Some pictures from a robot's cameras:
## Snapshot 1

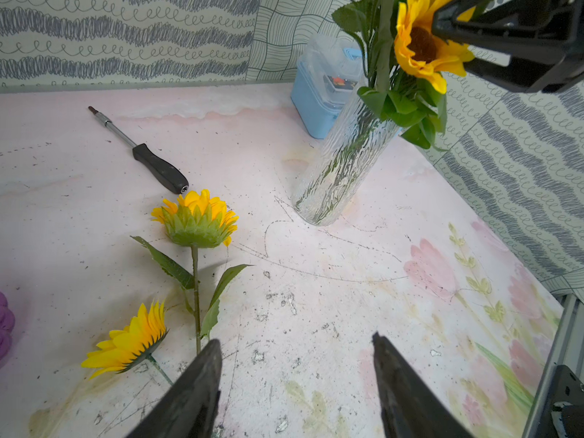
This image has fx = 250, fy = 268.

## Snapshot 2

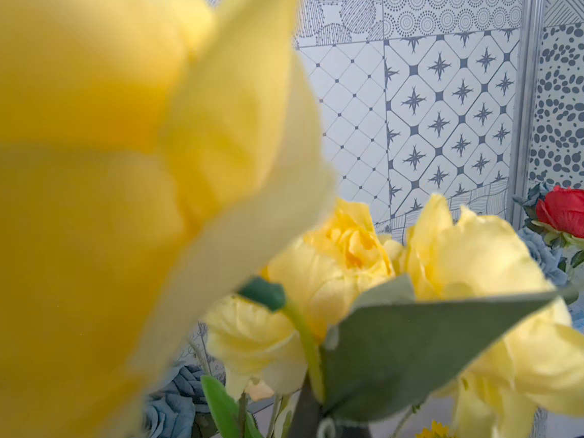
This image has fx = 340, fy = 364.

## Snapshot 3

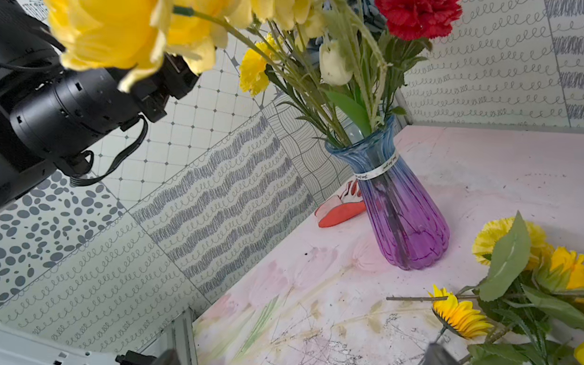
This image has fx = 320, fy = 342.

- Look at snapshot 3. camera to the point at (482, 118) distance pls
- The camera is separated from the point at (482, 118) by 67.4 centimetres.
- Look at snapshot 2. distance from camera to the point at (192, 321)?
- Along the camera's viewing axis, the point at (192, 321) is 8.1 centimetres out.
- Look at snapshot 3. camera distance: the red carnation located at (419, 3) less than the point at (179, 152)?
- yes
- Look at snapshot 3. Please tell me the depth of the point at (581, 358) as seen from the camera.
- The point at (581, 358) sits 26.3 centimetres from the camera.
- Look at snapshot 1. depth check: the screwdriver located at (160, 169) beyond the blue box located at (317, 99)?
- no
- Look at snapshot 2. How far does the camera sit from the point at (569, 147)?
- The point at (569, 147) sits 69.2 centimetres from the camera.
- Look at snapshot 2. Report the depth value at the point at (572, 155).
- The point at (572, 155) has a depth from the camera of 69.1 centimetres.
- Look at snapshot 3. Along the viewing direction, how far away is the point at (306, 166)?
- The distance between the lens and the point at (306, 166) is 80.5 centimetres.
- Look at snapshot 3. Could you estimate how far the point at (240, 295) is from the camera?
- The point at (240, 295) has a depth from the camera of 67.9 centimetres.
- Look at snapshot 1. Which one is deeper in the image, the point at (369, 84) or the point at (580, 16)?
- Between the point at (580, 16) and the point at (369, 84), the greater distance from the camera belongs to the point at (369, 84).
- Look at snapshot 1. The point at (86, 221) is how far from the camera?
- The distance from the camera to the point at (86, 221) is 28.6 centimetres.
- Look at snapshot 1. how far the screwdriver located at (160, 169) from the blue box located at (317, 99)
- The distance separating the screwdriver located at (160, 169) and the blue box located at (317, 99) is roughly 29.5 centimetres.
